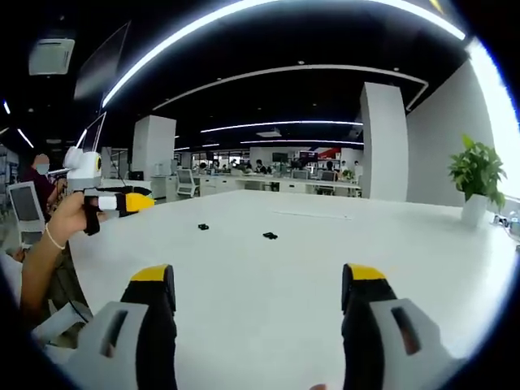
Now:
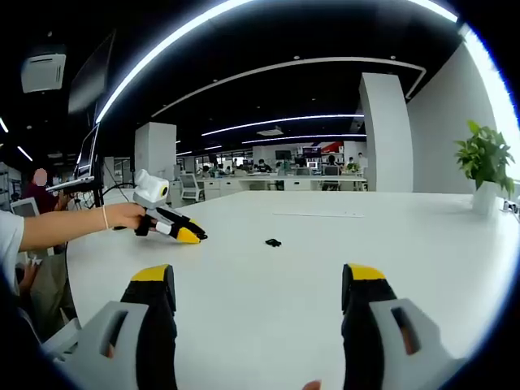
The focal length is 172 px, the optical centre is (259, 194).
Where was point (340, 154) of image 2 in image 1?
[336, 161]
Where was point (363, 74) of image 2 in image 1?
[365, 83]
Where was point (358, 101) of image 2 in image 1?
[358, 110]
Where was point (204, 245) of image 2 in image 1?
[206, 235]
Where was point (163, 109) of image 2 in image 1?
[165, 103]
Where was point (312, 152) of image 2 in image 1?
[309, 156]
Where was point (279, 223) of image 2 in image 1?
[276, 221]
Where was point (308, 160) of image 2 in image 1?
[304, 164]
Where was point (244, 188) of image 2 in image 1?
[239, 187]
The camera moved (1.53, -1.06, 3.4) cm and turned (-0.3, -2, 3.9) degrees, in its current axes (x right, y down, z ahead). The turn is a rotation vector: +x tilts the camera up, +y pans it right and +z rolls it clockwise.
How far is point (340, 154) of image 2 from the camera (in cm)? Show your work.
Match in image 1: (336, 161)
Lens distortion: too large to triangulate
Depth by eye ≈ 475.4 cm
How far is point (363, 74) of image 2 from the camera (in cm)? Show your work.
Match in image 1: (365, 83)
Lens distortion: too large to triangulate
Depth by eye ≈ 197.6 cm
